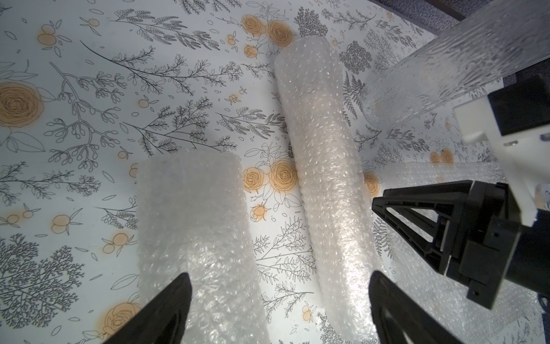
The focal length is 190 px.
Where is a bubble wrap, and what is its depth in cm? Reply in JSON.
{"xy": [308, 68], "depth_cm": 21.3}
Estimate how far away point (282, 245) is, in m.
0.239
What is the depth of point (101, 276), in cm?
17.4
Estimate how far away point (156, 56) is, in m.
0.216
